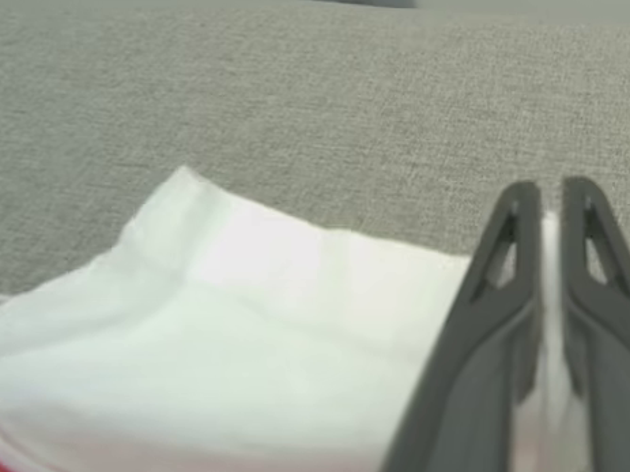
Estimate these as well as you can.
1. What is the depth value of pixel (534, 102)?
22.1 cm
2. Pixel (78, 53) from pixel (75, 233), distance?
10.2 cm
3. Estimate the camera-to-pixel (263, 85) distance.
25.8 cm
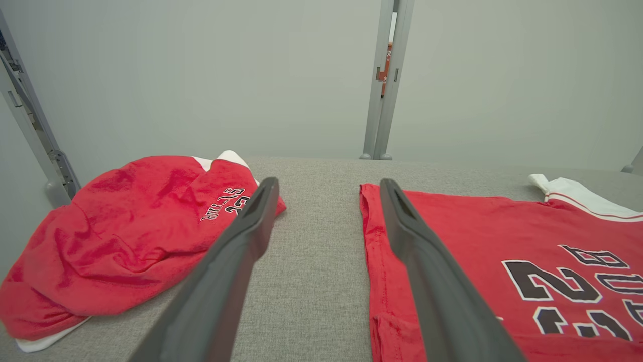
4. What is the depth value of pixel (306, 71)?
67.0 cm
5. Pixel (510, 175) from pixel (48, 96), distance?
119.3 cm
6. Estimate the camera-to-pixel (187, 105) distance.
70.7 cm
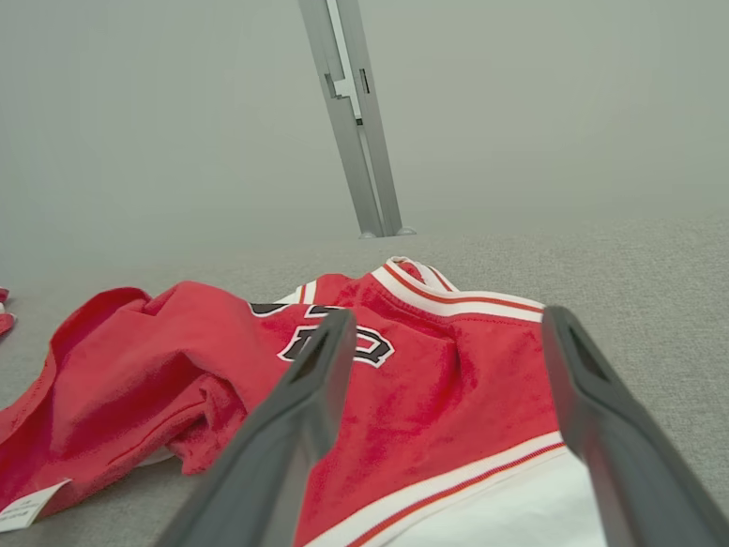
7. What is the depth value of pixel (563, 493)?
18.3 cm
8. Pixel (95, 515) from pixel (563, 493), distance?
23.6 cm
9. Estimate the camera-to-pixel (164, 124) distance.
82.9 cm
